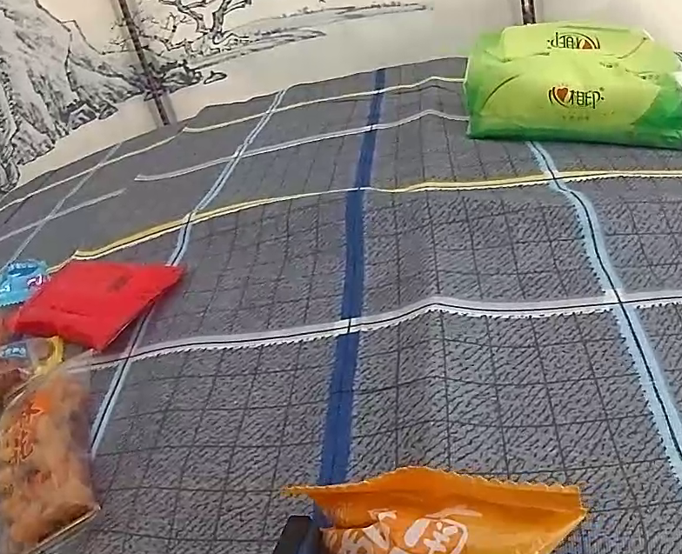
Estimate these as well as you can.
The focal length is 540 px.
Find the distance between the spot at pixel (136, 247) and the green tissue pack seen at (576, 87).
279 mm.
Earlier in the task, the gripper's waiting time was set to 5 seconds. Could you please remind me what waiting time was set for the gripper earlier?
5 seconds
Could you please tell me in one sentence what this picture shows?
It shows several packaged items, including a green pack, a red packet and an orange packet, lying on a grey checked cloth.
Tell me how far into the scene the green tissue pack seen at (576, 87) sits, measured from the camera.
276 mm.
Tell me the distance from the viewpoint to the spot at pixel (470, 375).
167 mm.
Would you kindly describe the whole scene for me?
A grey cloth with blue, white and yellow lines covers the surface, and a light backdrop with ink-style landscape drawings stands behind it. A green pack sits at the upper right, while a red packet and a clear bag of brownish food are on the left. An orange packet is at the bottom edge, next to a dark object that may be part of the gripper.
